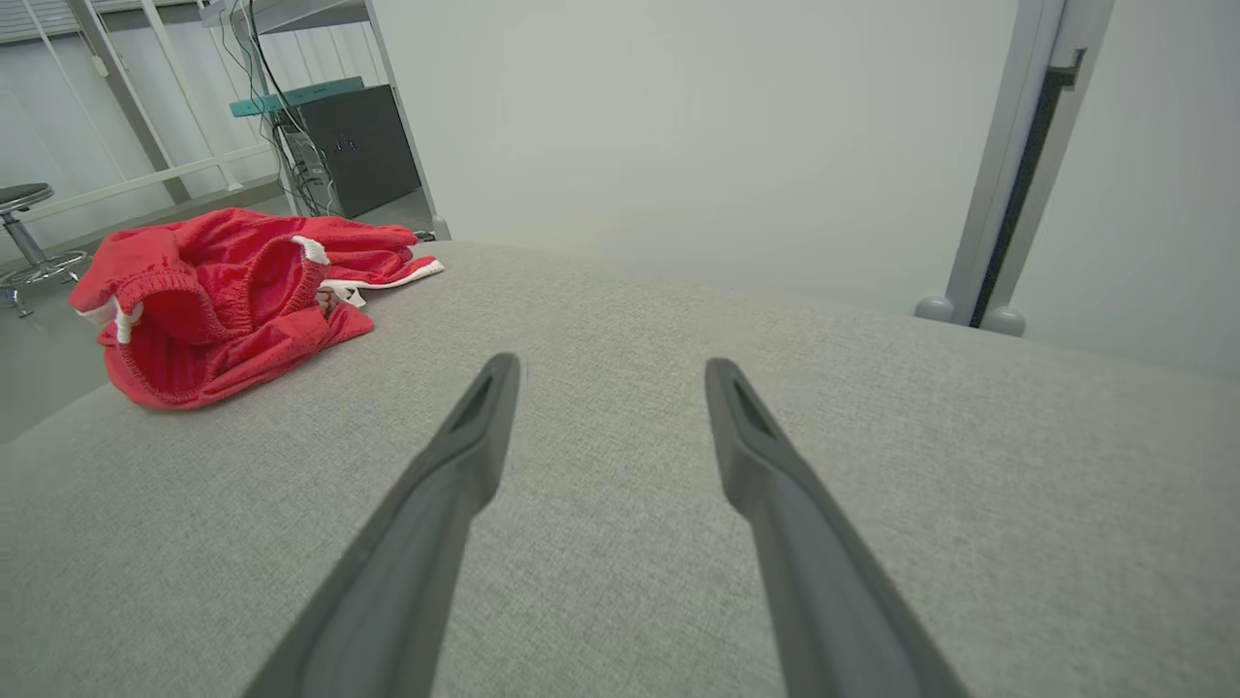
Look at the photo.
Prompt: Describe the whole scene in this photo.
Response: Two grey gripper fingers reach out over a wide grey surface, with a crumpled red garment with white trim lying at the left. Pale panels stand behind the surface. In the background at the left there are a round stool, a dark box-shaped unit and some loose cables.

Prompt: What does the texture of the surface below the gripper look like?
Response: Finely speckled, like woven fabric

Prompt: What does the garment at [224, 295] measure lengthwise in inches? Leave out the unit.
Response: 9.6

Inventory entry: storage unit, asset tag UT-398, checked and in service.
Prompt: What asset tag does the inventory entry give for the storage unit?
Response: The asset tag is UT-398.

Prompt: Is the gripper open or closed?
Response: The gripper is open.

